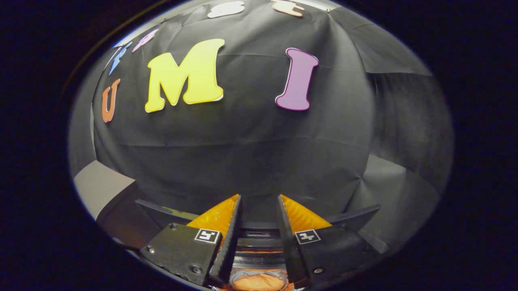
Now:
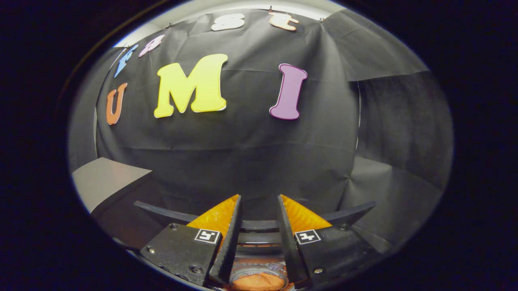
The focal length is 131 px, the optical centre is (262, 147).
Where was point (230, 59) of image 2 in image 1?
[227, 43]
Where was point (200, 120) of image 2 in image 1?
[194, 113]
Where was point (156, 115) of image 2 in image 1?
[147, 110]
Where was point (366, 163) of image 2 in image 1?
[380, 163]
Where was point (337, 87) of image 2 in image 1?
[353, 78]
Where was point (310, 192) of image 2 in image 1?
[317, 191]
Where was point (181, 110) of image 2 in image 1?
[173, 103]
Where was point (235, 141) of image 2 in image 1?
[235, 136]
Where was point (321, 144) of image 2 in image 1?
[333, 139]
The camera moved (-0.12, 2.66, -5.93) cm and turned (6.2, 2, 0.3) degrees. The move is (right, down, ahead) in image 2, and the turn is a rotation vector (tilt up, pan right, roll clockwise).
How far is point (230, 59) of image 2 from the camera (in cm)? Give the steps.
Same point in image 1: (227, 43)
Lens distortion: too large to triangulate
Estimated depth ≈ 34.0 cm
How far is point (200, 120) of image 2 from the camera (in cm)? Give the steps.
Same point in image 1: (194, 113)
Lens distortion: too large to triangulate
Estimated depth ≈ 39.9 cm
